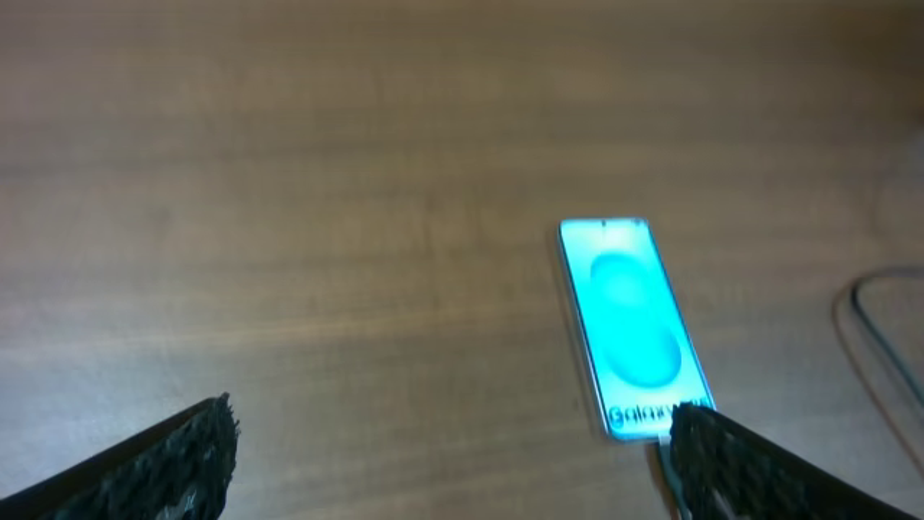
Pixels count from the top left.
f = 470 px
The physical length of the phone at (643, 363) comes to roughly 147 millimeters.
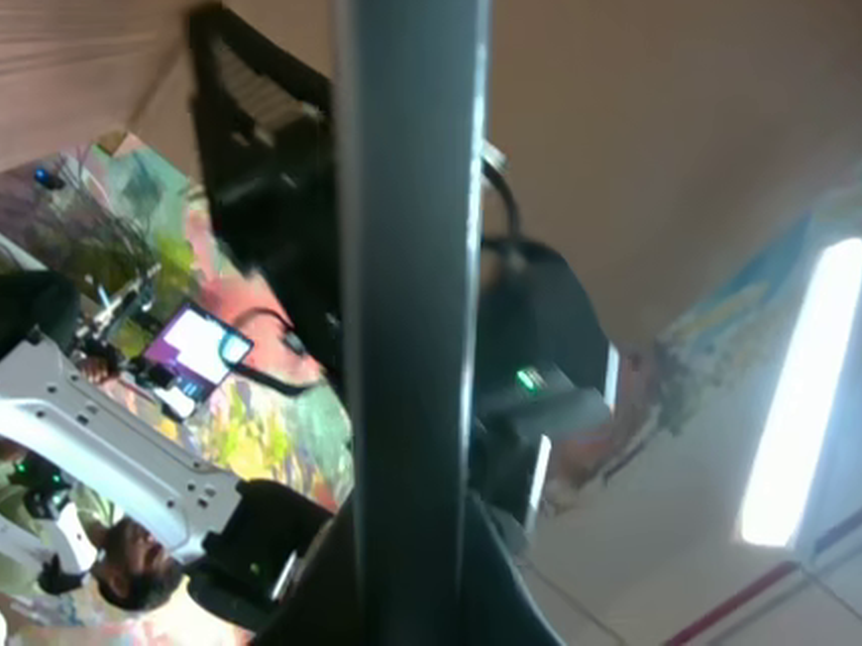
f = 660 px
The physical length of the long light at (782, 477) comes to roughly 1025 millimeters.
